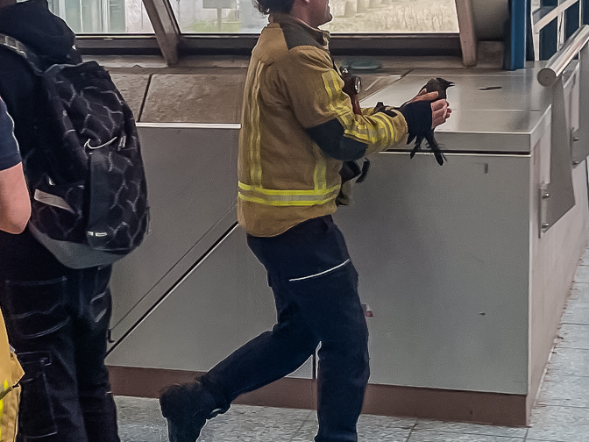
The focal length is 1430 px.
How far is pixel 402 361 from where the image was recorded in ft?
16.7

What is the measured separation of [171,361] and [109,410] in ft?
4.67

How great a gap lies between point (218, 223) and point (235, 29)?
177 cm

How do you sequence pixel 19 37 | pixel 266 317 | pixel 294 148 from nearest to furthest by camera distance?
pixel 19 37
pixel 294 148
pixel 266 317

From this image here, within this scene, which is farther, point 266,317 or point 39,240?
point 266,317

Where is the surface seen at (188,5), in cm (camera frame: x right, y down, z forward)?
(-50, -99, 669)

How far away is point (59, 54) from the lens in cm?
352

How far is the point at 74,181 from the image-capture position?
11.6ft

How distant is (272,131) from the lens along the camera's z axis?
4.21m

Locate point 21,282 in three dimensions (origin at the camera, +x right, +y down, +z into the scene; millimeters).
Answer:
(-685, 153, 3555)

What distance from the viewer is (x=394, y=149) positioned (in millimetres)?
4963

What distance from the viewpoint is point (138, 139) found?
144 inches

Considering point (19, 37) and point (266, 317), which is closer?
point (19, 37)

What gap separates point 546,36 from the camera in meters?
7.83

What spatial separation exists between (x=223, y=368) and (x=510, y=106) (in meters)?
1.58

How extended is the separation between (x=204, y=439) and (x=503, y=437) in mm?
1007

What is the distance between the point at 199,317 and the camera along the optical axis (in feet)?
17.2

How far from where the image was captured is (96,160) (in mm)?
3553

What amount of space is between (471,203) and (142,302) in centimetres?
125

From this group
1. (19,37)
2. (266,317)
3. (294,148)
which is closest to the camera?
(19,37)

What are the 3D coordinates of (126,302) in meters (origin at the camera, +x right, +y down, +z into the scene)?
(-0.62, 0.30, 5.30)

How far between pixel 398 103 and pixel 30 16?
213 cm
